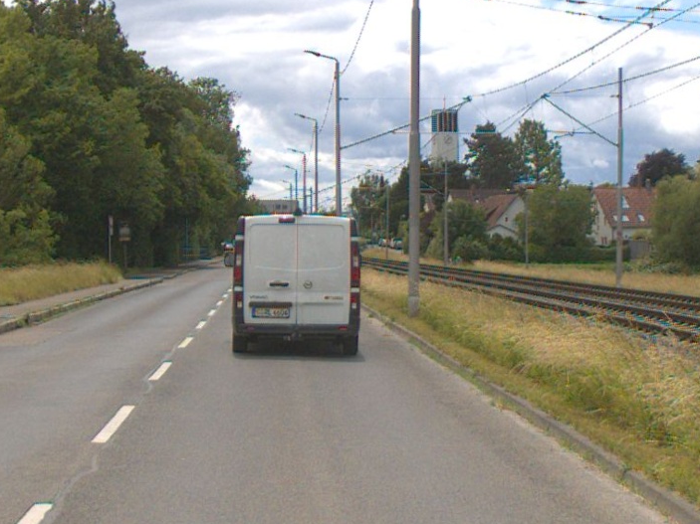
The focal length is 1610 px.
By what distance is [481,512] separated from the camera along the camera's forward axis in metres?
9.60

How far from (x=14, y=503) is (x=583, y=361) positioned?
5.96 m

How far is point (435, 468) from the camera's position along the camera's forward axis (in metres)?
11.5

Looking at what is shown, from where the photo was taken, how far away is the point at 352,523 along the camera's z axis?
30.0 ft

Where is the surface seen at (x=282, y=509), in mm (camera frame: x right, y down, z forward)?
(-404, 1406, 9590)

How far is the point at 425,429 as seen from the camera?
14.0 metres

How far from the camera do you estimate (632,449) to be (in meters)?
11.5

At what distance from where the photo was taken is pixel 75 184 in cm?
7915

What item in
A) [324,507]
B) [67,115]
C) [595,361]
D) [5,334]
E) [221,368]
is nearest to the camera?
[324,507]

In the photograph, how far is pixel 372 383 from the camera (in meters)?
18.6

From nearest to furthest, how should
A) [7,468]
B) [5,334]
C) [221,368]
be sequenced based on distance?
1. [7,468]
2. [221,368]
3. [5,334]

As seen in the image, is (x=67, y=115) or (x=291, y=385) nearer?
(x=291, y=385)

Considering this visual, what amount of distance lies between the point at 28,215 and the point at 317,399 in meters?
56.1

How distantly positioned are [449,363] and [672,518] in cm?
1243

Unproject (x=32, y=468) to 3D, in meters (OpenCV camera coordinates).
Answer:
(-2.20, 1.36, 11.08)

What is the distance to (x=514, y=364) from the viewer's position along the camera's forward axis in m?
19.9

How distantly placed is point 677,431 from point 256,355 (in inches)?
418

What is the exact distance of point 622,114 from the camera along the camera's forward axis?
66.0m

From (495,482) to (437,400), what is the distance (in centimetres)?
586

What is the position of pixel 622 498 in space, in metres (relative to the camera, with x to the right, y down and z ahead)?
(1.73, 1.43, 10.27)

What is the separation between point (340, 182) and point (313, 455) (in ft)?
176

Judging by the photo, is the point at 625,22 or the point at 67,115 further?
the point at 67,115

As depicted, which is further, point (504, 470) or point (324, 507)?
point (504, 470)
